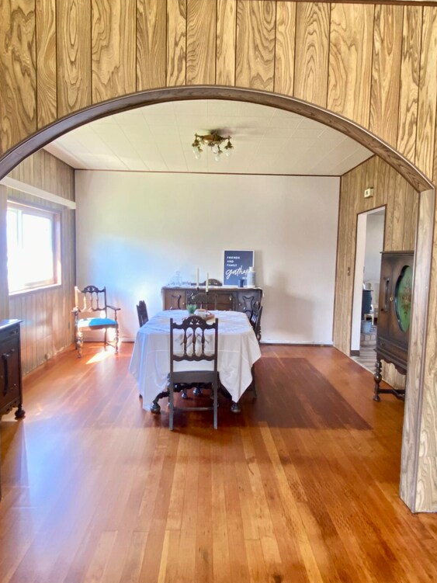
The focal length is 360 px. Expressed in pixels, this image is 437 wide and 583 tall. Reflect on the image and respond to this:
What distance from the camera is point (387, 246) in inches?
164

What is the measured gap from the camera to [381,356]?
3.67 m

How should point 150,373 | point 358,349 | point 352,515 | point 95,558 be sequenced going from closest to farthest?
point 95,558
point 352,515
point 150,373
point 358,349

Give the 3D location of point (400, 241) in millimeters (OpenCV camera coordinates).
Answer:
(1960, -535, 3879)

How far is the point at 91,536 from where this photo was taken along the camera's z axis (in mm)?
1874

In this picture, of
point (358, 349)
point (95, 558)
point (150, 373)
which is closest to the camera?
point (95, 558)

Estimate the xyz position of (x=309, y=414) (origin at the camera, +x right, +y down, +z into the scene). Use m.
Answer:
(0.84, 1.13, 3.34)

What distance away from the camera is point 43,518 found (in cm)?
200

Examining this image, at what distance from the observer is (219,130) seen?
3822mm

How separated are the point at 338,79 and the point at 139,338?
2454 mm

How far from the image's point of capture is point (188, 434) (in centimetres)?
294

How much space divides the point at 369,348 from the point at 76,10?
18.2 ft

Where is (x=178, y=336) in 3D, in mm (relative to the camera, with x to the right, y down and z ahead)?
(-341, 387, 3119)

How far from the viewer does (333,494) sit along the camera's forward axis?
2.24 metres

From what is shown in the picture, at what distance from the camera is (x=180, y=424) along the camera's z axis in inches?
123

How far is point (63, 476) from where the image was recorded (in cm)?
237

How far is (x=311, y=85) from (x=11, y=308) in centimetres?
366

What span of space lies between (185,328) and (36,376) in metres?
2.40

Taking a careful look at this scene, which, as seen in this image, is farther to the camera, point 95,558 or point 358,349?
point 358,349

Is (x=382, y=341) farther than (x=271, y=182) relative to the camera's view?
No

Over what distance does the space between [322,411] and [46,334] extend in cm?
361

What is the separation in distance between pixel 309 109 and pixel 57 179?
428cm

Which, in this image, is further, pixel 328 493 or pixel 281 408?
pixel 281 408
